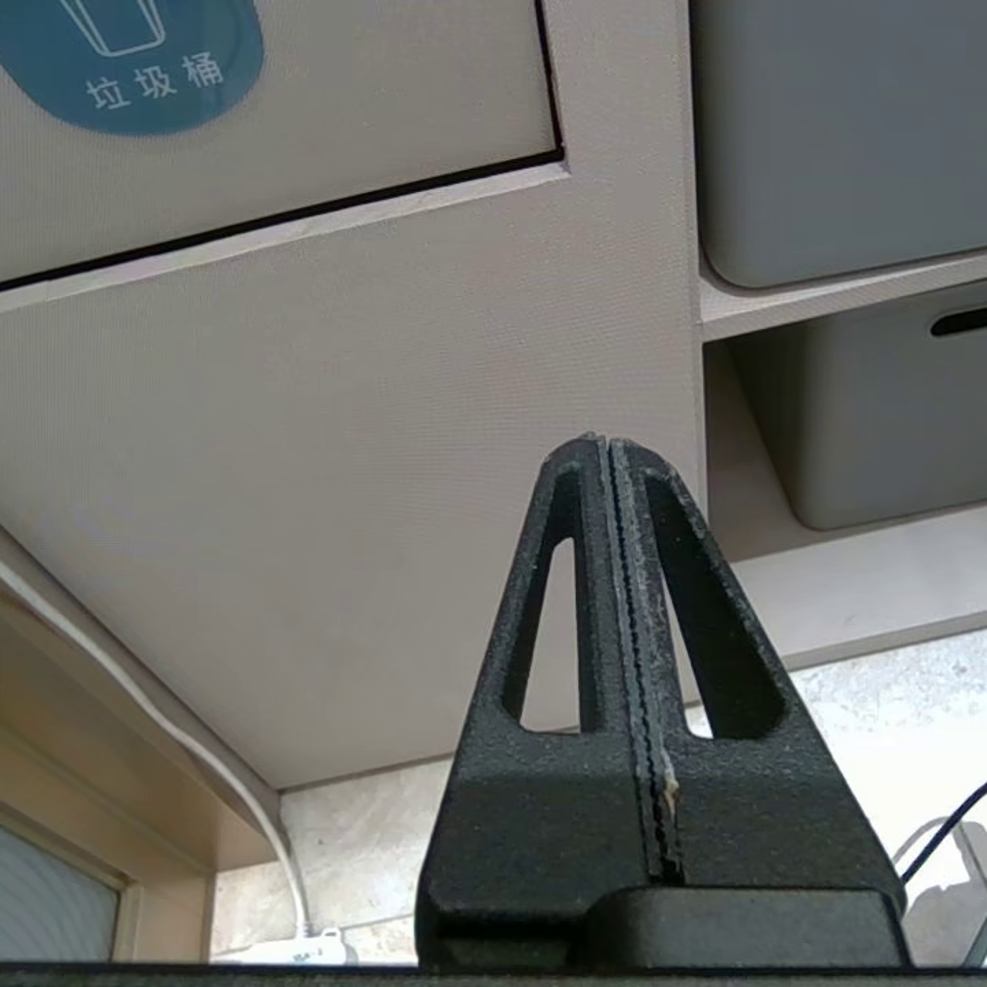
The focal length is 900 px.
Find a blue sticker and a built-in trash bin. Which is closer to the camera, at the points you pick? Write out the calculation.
Blue sticker: at (135, 66), depth ≈ 32.4 cm
Built-in trash bin: at (915, 388), depth ≈ 69.2 cm
Depths: 32.4 < 69.2
Closer: blue sticker
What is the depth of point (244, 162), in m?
0.363
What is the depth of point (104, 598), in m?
0.540
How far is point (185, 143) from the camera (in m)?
0.351
